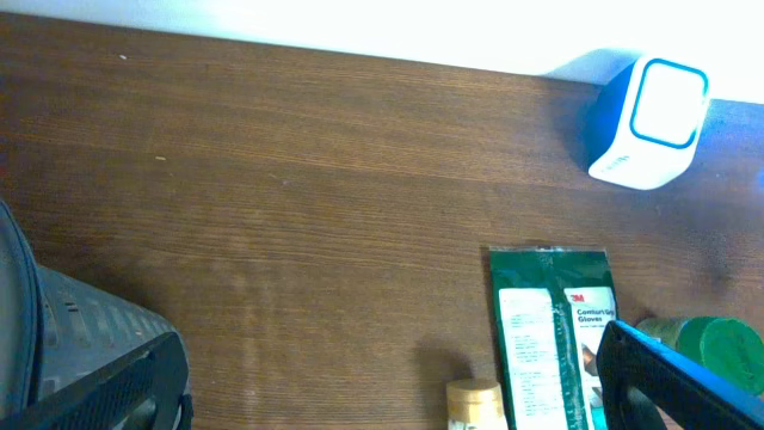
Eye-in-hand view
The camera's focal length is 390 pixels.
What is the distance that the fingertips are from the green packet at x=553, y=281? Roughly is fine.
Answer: 14 inches
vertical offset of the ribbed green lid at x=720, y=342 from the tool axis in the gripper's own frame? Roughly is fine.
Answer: 7 inches down
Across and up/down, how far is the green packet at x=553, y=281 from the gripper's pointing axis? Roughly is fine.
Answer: 7 inches right, 7 inches down
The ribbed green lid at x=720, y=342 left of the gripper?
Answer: no
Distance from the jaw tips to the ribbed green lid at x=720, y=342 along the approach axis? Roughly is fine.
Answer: 7 inches
